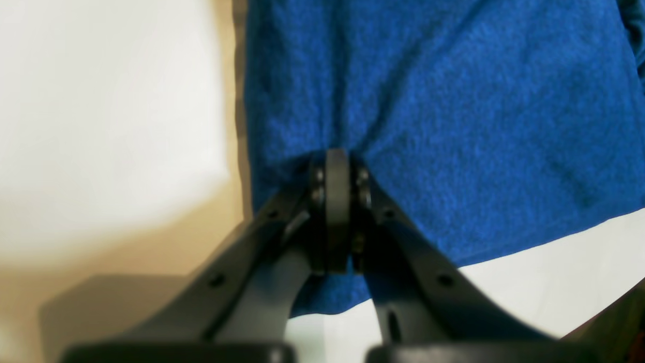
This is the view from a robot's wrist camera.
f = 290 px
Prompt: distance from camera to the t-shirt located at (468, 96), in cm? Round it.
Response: 14 cm.

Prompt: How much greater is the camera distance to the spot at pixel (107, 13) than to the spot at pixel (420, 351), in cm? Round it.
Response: 7 cm.

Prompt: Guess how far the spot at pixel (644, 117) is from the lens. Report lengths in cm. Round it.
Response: 19 cm.

